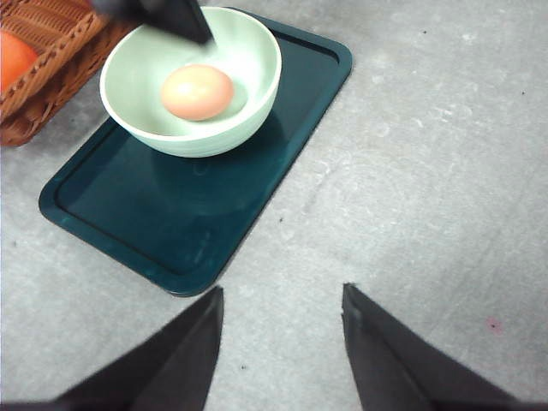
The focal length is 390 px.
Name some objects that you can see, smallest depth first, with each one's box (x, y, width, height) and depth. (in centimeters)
- dark green tray: [39, 16, 313, 280], 29.6 cm
- brown egg: [161, 64, 73, 57], 30.1 cm
- light green bowl: [100, 7, 182, 151], 30.7 cm
- brown wicker basket: [0, 0, 133, 146], 31.3 cm
- orange fruit: [0, 30, 38, 62], 31.5 cm

